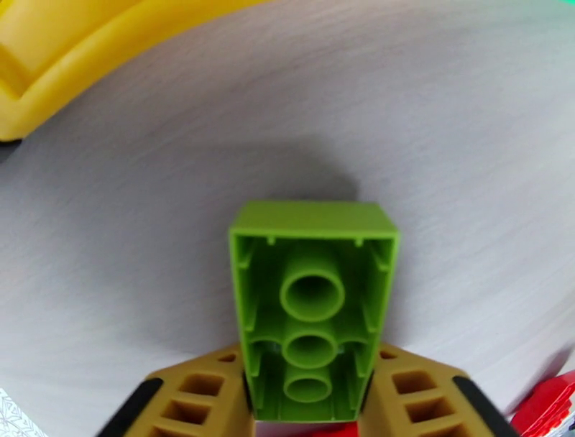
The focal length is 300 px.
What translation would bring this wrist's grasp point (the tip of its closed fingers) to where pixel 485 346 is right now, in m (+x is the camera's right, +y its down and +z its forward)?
(0.071, 0.004, 0.000)

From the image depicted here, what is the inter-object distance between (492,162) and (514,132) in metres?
0.013

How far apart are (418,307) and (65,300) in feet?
0.401

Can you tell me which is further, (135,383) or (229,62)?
(135,383)

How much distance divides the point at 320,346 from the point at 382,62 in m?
0.068

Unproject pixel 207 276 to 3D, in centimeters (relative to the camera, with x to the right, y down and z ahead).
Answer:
(-2.4, 1.7, 7.7)

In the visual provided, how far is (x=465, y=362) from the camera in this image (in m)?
0.092

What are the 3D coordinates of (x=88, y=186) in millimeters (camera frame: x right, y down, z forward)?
(-58, -7, 68)

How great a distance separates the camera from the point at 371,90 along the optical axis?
0.063 metres

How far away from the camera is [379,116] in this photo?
0.212ft

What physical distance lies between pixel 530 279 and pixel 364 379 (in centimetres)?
7.2

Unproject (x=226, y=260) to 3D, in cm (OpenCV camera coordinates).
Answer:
(-1.8, 1.2, 7.5)

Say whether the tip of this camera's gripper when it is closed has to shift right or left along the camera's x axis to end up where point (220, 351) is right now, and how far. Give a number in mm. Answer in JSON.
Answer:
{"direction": "left", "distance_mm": 24}

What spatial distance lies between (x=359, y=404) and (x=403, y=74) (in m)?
0.084

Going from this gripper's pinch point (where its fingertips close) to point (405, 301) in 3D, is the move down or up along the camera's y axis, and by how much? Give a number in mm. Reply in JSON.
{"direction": "up", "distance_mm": 23}

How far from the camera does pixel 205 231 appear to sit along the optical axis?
0.239 ft

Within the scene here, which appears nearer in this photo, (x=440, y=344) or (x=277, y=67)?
(x=277, y=67)

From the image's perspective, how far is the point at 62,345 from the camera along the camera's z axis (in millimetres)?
90

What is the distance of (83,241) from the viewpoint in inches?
2.90

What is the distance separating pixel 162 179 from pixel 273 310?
0.137 feet

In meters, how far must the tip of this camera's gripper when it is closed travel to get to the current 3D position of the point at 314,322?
0.036

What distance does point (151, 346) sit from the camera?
86 mm

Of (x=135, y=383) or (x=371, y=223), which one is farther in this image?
(x=135, y=383)

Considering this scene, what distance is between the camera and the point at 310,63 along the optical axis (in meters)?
0.061

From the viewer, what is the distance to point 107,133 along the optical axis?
0.210 feet
